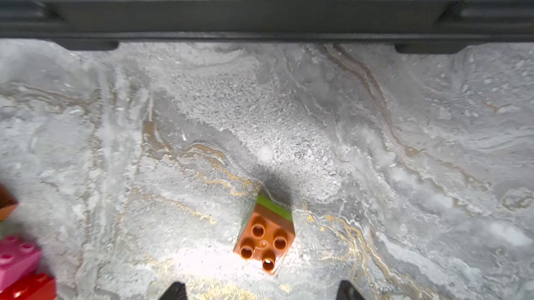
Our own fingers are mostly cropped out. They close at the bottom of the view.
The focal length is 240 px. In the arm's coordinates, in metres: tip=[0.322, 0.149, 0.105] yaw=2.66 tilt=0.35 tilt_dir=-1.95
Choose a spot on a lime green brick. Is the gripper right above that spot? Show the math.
Lime green brick: at (262, 200)
Spot straight below the gripper: (267, 233)
Gap right in the picture ≈ -0.006 m
Gap up in the picture ≈ 0.013 m
Picture right, in the arm's axes = (cos(yaw), sin(yaw)) = (cos(2.66), sin(2.66)) = (-0.886, 0.463)
Picture up, in the arm's axes = (-sin(yaw), cos(yaw)) = (-0.463, -0.886)
Move = gap right × picture right + gap up × picture up = -0.006 × (-0.886, 0.463) + 0.013 × (-0.463, -0.886) = (-0.001, -0.014) m
New position = tip + move = (0.322, 0.149) + (-0.001, -0.014) = (0.321, 0.135) m
Length of the move = √((-0.001)² + (-0.014)²) = 0.014 m
Lined up (within 0.02 m)? 0.014 < 0.02, so yes
